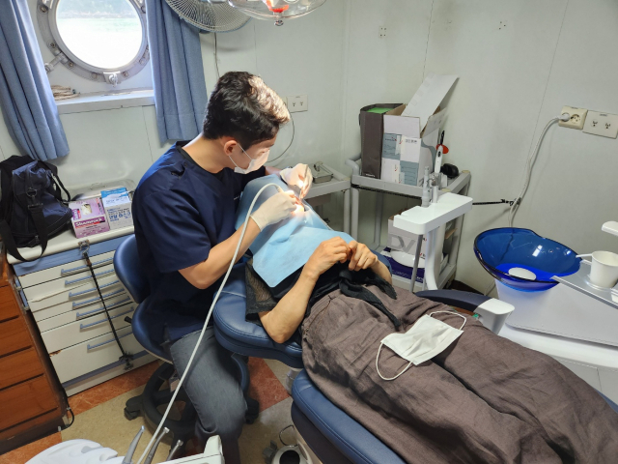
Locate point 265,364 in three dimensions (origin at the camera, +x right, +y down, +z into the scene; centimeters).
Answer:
(-22, 65, 197)

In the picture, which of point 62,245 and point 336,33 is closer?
point 62,245

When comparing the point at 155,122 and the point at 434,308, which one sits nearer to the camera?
the point at 434,308

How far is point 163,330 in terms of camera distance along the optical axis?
132 centimetres

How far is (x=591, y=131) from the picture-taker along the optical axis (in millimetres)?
1667

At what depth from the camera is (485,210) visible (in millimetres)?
2152

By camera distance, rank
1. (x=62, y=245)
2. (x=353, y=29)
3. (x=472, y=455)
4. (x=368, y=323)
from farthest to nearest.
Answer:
(x=353, y=29) > (x=62, y=245) > (x=368, y=323) > (x=472, y=455)

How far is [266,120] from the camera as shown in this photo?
1.14m

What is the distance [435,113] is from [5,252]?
6.42ft

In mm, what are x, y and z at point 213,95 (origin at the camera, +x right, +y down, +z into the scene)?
(-276, -397, 1159)

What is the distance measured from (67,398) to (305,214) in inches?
56.3

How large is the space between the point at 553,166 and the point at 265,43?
156 centimetres

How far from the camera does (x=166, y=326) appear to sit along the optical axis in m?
1.29

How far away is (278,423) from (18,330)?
3.43 ft

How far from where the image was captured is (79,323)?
1.68 meters

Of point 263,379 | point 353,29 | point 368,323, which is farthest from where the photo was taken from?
point 353,29

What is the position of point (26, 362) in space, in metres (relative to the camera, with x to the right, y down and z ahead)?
(-1.06, 0.49, 1.50)

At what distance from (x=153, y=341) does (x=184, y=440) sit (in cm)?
48

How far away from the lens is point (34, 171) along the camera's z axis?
153 cm

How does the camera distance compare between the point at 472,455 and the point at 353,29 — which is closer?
the point at 472,455

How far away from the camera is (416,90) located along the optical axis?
223 centimetres

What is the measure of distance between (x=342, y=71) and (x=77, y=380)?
2205 millimetres

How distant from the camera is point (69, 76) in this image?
191 cm
